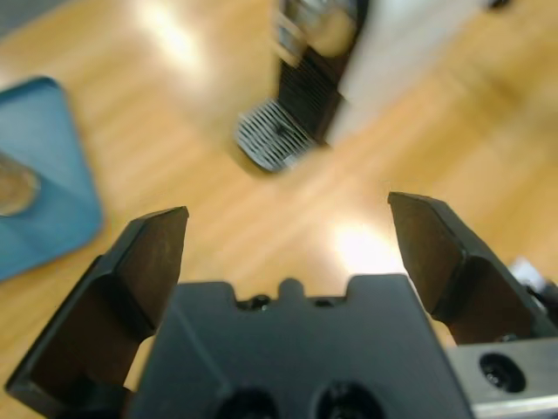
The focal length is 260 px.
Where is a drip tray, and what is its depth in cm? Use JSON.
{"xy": [270, 137], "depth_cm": 31.1}
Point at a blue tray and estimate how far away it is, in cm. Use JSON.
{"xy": [63, 218], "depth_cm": 29.1}
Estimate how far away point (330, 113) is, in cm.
26.2
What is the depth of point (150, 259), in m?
0.091
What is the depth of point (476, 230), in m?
0.337
